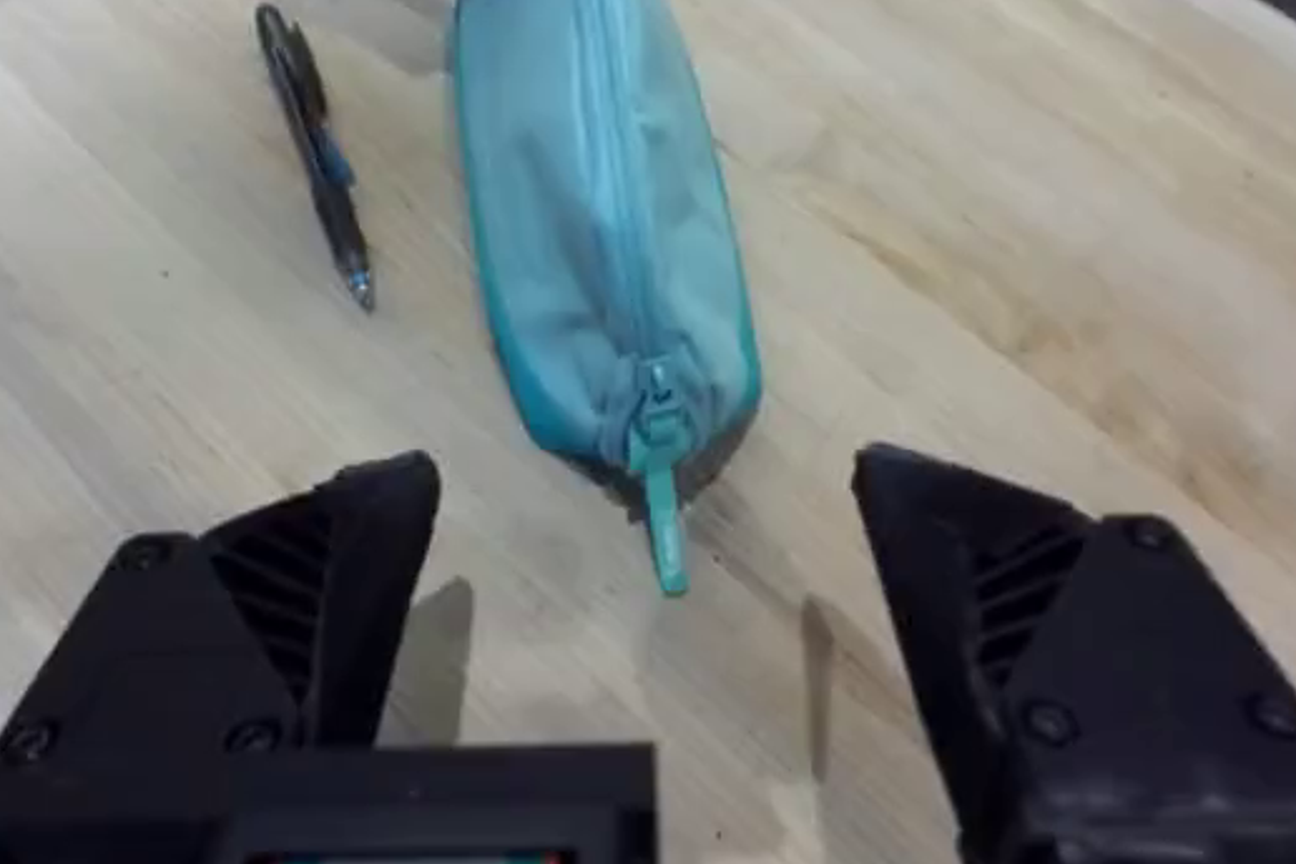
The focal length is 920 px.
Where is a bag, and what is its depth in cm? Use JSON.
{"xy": [599, 209], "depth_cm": 22.4}
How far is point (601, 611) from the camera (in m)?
0.261
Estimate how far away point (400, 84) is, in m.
0.355
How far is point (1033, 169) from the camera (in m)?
0.385
